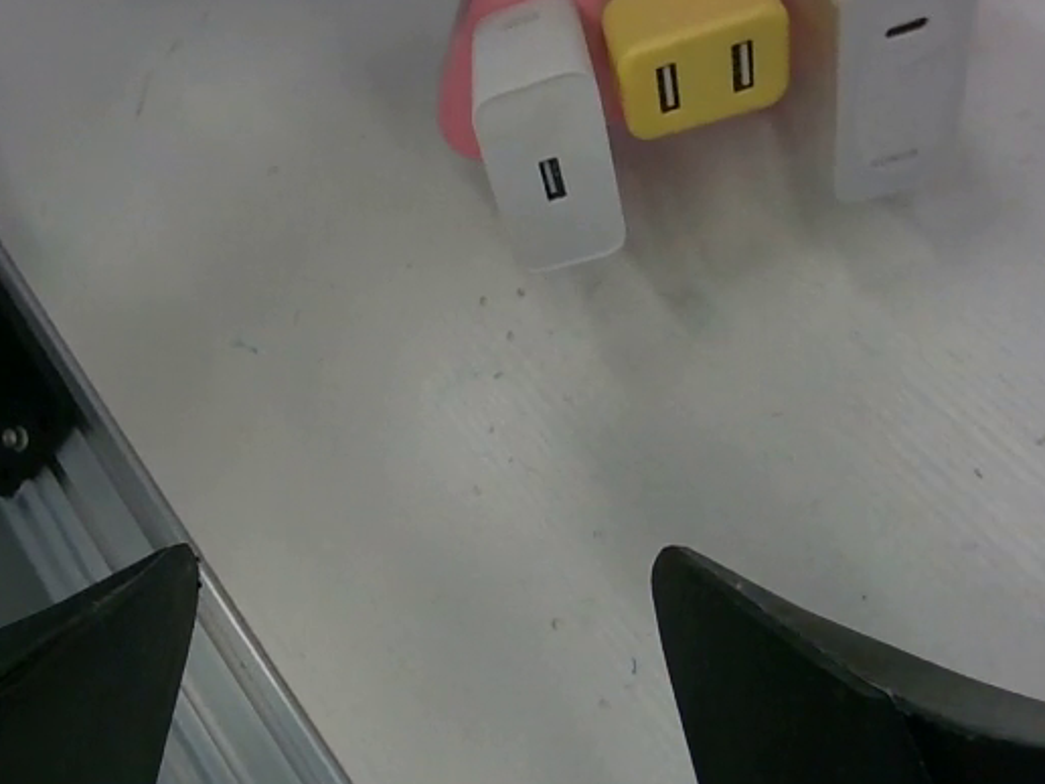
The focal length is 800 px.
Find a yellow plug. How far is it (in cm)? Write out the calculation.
Location: (695, 41)
Endpoints: (614, 66), (785, 24)
Apparent span = √((785 − 614)² + (66 − 24)²) = 176 px
Physical span ≈ 3.9 cm
Depth = focal length × physical span / apparent span = 800 × 3.9 / 176 = 17.7 cm
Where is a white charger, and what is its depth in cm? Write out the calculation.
Location: (539, 112)
Endpoints: (482, 151), (603, 117)
Apparent span = √((603 − 482)² + (151 − 117)²) = 126 px
Physical span ≈ 3.0 cm
Depth = focal length × physical span / apparent span = 800 × 3.0 / 126 = 19.0 cm
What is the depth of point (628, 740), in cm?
27.8
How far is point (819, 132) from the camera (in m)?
0.252
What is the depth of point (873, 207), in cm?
24.4
